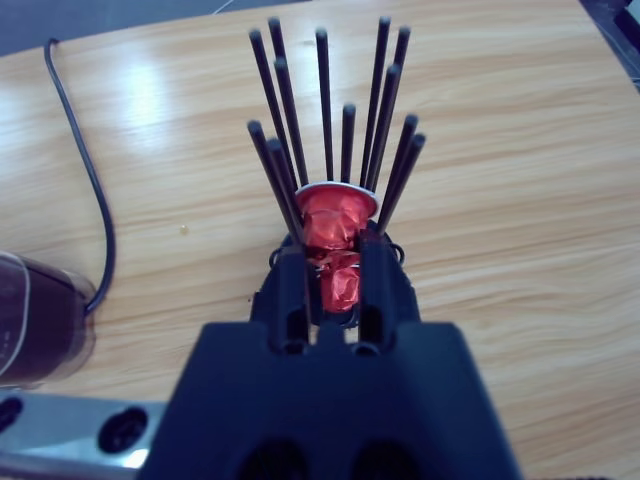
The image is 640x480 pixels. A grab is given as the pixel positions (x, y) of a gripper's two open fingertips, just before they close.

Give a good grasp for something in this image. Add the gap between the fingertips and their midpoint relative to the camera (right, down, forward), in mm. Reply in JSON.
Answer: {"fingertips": [[302, 102], [347, 99]], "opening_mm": 28, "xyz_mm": [-3, -97, 187]}

